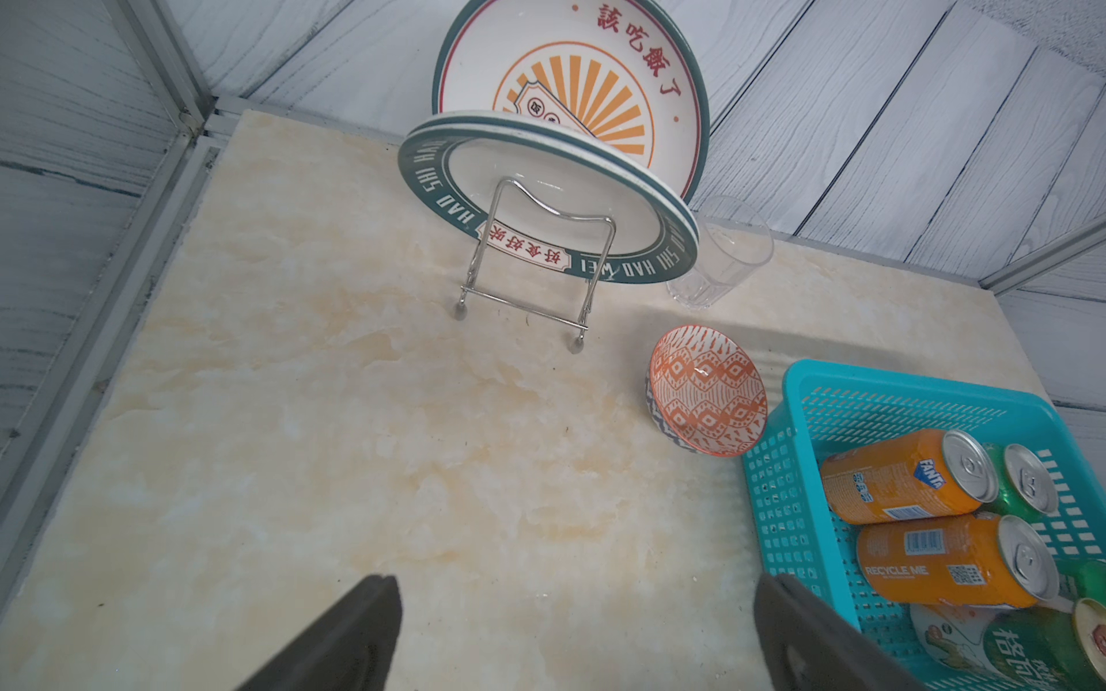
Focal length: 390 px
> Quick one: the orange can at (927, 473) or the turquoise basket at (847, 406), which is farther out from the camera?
the turquoise basket
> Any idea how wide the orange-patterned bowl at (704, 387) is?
around 0.106 m
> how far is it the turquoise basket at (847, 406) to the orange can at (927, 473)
around 0.072 m
